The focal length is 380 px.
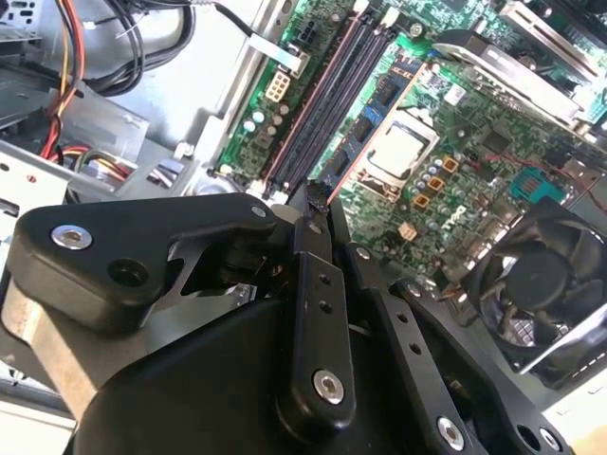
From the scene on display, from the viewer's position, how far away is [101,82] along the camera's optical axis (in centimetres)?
25.7

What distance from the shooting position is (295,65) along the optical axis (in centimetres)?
24.7

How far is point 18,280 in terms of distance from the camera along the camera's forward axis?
6.6 cm

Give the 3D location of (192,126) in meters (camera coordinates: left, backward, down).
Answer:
(0.089, -0.303, -0.081)

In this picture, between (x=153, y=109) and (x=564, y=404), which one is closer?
(x=564, y=404)

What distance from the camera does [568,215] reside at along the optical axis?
24.7cm

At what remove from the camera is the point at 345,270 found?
118 millimetres

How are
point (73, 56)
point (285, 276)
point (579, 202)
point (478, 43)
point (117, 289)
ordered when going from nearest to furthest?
point (117, 289)
point (285, 276)
point (478, 43)
point (73, 56)
point (579, 202)

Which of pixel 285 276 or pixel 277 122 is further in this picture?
pixel 277 122

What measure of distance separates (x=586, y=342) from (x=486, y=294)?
0.072 m

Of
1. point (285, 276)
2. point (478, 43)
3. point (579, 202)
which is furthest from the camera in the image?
point (579, 202)

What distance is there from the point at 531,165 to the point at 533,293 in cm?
11.8

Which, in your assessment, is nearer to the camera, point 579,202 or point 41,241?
point 41,241

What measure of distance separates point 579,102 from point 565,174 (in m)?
0.055

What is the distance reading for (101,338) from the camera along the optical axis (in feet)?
0.218

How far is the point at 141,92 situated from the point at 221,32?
0.078m

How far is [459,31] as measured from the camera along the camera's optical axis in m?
0.213

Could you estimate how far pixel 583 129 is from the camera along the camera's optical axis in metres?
0.225

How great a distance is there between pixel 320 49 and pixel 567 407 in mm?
274

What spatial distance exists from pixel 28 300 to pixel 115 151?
0.210 metres

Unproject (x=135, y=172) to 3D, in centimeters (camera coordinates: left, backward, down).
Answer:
(11.5, -25.6, -3.7)

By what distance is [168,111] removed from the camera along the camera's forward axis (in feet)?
0.975

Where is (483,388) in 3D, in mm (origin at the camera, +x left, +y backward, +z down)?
(-42, -87, 38)
